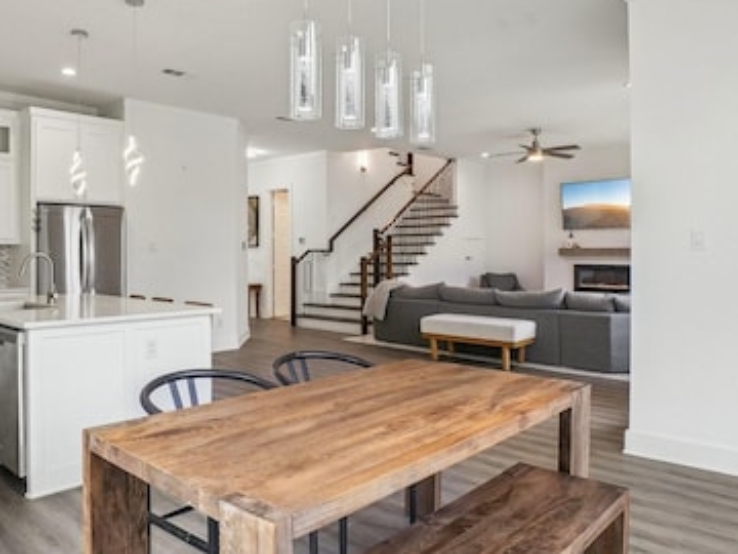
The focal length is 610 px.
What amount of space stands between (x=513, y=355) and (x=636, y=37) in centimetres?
359

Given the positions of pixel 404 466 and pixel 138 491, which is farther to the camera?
pixel 138 491

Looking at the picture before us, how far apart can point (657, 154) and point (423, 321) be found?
3.47 metres

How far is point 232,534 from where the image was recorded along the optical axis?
1169 millimetres

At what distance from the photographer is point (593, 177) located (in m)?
10.0

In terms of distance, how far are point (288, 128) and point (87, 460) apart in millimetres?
6648

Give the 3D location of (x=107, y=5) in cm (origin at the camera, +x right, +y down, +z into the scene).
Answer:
(-172, -180, 390)

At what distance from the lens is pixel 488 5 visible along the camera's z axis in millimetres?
3926

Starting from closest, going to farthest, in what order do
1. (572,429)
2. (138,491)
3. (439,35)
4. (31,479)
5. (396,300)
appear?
(138,491), (572,429), (31,479), (439,35), (396,300)

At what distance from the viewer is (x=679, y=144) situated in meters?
3.34

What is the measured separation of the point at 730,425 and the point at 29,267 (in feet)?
19.2

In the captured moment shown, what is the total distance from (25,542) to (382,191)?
28.5ft

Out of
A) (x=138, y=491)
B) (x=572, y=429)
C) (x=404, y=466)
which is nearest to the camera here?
(x=404, y=466)

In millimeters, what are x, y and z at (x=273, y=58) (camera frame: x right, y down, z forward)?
(-806, -1856, 5025)

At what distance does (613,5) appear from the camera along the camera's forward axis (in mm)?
3885

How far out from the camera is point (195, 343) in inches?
144

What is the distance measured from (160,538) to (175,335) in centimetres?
123

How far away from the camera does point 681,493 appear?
3.04m

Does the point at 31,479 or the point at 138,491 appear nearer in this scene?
the point at 138,491

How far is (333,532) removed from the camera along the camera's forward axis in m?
2.72

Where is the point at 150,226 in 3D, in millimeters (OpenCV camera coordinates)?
(-2306, -544, 6382)

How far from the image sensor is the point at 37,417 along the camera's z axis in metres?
3.04

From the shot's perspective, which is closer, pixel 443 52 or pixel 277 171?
pixel 443 52
